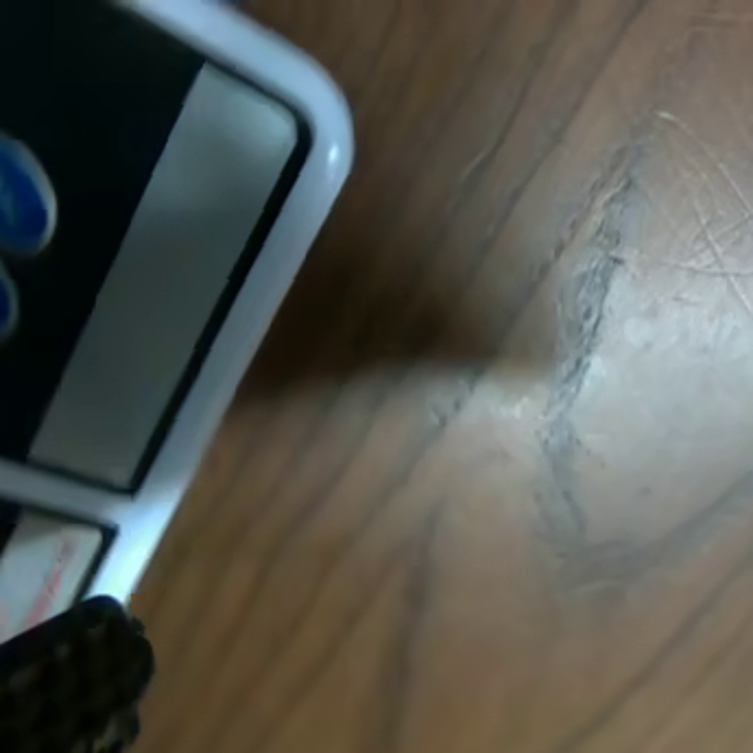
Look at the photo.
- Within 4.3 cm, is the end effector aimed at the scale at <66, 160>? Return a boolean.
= false
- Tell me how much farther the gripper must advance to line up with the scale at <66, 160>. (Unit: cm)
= 2.4
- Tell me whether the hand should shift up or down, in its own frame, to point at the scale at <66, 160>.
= up
